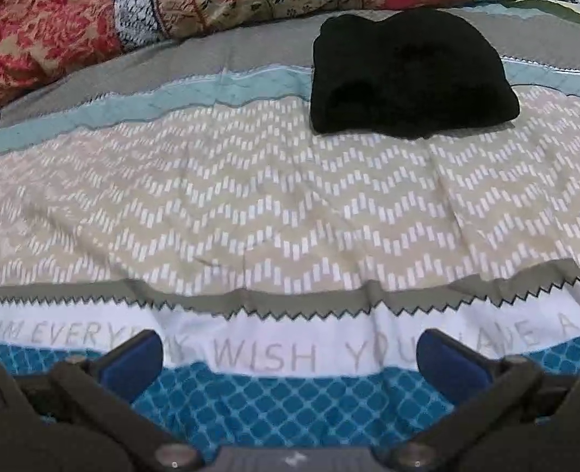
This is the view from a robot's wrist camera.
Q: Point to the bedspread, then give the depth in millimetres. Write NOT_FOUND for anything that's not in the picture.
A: (x=285, y=203), 314mm
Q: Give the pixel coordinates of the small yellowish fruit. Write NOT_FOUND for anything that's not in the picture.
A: NOT_FOUND
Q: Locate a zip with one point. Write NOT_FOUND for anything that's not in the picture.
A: NOT_FOUND
